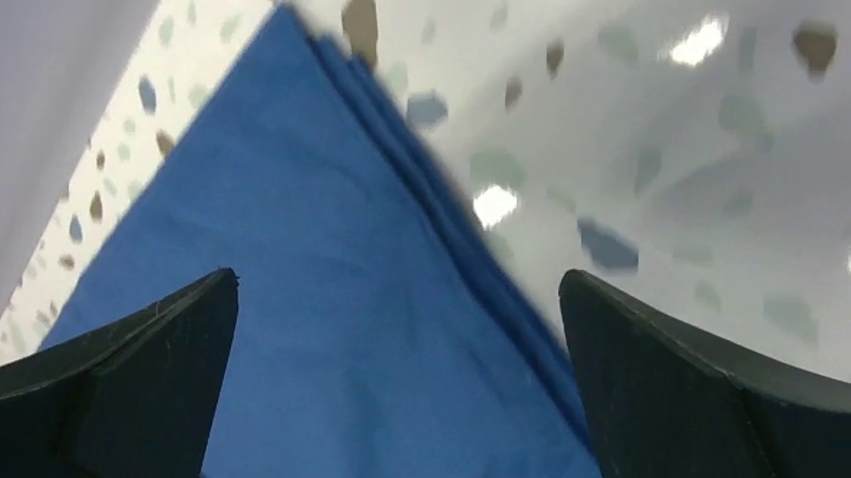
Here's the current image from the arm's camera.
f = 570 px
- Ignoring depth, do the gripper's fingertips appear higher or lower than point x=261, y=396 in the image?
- Higher
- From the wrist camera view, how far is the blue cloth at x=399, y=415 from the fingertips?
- Around 10.8 centimeters
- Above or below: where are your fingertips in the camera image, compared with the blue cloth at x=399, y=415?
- Above
